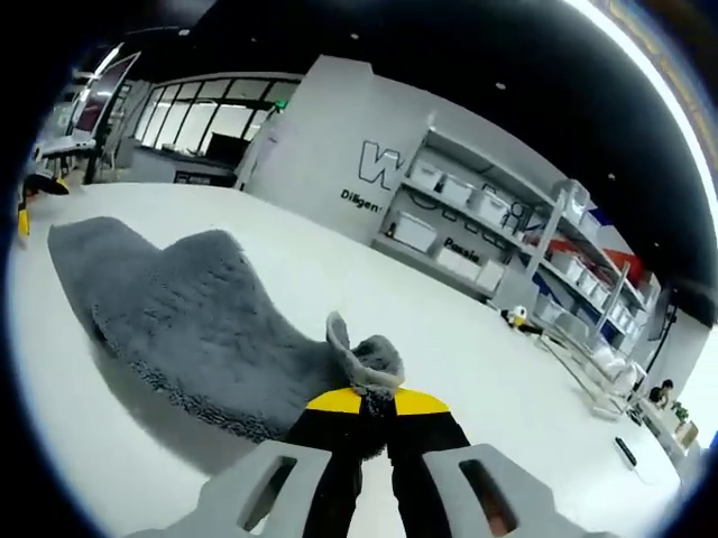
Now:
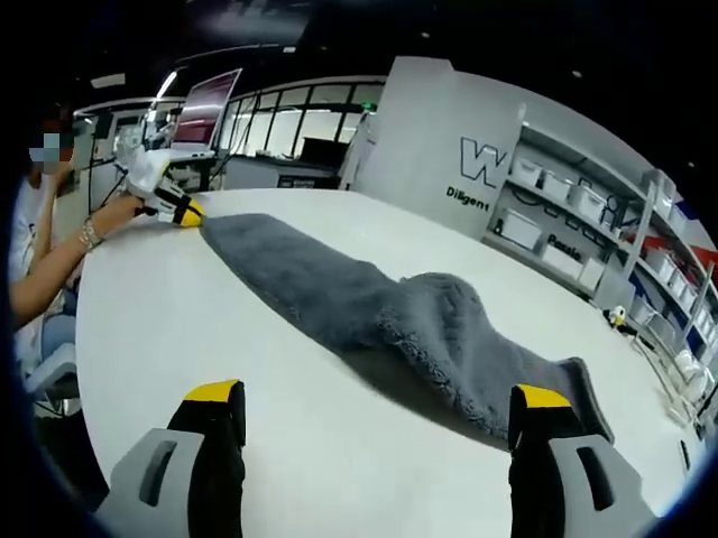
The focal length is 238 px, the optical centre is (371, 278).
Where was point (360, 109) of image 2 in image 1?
[271, 107]
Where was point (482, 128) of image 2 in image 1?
[388, 132]
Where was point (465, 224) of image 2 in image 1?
[357, 228]
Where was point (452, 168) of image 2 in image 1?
[350, 171]
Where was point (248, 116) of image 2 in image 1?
[167, 105]
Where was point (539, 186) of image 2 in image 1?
[437, 190]
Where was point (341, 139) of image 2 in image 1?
[246, 136]
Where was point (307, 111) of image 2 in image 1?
[222, 105]
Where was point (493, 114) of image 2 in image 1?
[401, 119]
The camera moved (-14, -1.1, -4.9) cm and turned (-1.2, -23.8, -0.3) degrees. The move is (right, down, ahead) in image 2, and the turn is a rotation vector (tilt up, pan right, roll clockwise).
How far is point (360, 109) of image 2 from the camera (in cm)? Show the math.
Same point in image 1: (271, 107)
Lens distortion: too large to triangulate
Depth ≈ 317.0 cm
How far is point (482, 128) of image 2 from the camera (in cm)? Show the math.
Same point in image 1: (388, 132)
Lens distortion: too large to triangulate
Depth ≈ 205.7 cm
